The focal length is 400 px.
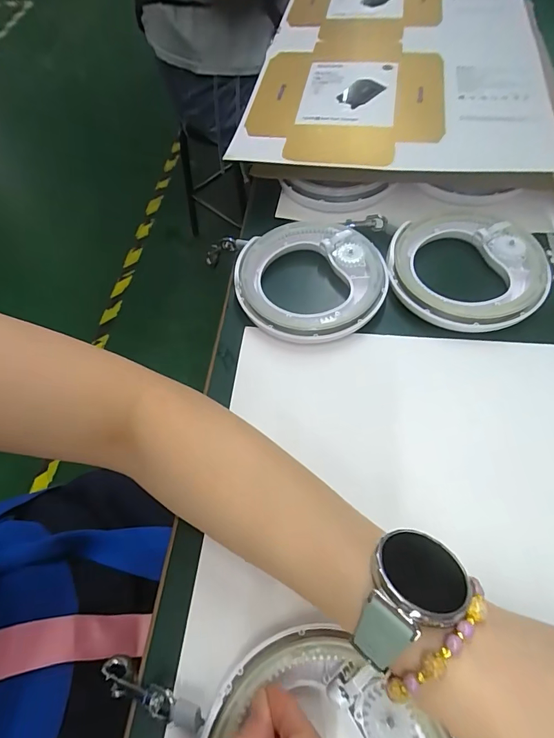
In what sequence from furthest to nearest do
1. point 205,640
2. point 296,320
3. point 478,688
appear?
point 296,320
point 205,640
point 478,688

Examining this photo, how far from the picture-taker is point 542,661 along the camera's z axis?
15.5 centimetres

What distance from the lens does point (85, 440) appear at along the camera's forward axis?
0.21 m

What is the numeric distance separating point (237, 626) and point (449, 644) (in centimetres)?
14.2

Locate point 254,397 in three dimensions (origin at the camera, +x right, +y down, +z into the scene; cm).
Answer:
(-1.8, 2.3, 33.2)

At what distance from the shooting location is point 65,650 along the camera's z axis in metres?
0.29

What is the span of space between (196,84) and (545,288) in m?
0.90

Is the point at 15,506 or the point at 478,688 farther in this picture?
the point at 15,506

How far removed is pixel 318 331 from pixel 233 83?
813mm

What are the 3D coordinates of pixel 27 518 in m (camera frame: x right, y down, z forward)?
(-0.249, 0.150, 0.399)

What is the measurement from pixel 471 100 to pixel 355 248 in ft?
0.69

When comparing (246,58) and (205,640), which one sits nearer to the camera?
(205,640)

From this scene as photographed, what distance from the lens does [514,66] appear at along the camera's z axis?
41.1 centimetres

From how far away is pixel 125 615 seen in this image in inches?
13.50

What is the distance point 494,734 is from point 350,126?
45.9cm

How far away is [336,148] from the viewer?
0.42 metres

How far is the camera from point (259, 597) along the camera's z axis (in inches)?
10.07

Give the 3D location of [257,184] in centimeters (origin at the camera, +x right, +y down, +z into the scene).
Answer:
(-2.1, -19.7, 42.6)

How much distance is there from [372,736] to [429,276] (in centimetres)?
35.7

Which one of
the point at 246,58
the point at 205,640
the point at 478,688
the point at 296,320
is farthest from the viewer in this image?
the point at 246,58

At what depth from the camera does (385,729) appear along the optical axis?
0.20m

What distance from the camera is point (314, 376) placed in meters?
0.33

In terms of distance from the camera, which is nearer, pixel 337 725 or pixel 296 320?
pixel 337 725
